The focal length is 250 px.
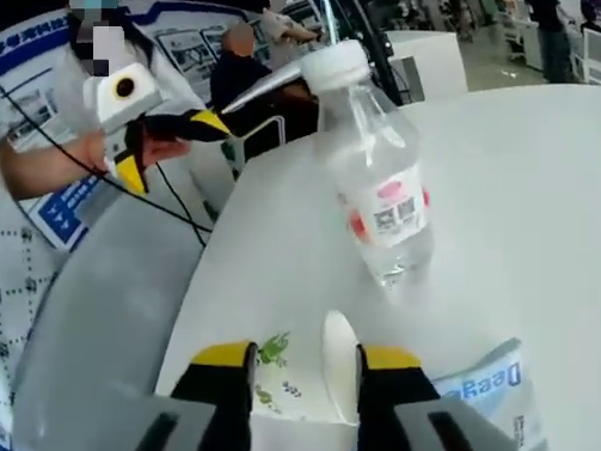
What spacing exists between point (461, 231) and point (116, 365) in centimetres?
42.9

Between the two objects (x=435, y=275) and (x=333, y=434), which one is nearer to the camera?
(x=333, y=434)

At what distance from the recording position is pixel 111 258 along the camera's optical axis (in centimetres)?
27.2

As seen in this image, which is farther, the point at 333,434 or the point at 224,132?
the point at 224,132

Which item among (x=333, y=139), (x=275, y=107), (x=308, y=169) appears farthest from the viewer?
(x=275, y=107)

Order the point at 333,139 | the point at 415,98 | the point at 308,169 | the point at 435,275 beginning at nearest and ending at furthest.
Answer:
the point at 333,139, the point at 435,275, the point at 308,169, the point at 415,98

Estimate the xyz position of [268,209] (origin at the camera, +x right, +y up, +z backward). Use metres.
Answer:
(-0.047, 0.023, -0.364)

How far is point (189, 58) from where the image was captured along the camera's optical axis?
215.3 centimetres

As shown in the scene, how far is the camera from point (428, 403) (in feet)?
0.191

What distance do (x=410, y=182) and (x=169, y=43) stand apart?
117.73 inches

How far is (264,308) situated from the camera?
0.775ft

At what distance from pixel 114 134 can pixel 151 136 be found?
5.1 cm

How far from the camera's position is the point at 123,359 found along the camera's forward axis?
0.233 m

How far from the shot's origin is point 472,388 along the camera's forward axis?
3.63 inches

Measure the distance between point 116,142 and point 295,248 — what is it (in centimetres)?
23.1

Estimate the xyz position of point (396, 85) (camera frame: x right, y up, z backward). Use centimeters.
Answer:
(22.9, 34.0, -50.7)

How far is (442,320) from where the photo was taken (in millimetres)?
153

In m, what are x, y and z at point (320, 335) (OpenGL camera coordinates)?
(0.011, -0.058, -0.124)

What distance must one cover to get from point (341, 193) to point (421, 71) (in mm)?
1848

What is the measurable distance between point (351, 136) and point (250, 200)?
1.041 feet

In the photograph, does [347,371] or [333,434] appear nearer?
[347,371]

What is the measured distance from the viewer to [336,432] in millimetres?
127

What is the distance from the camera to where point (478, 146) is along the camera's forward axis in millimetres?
263
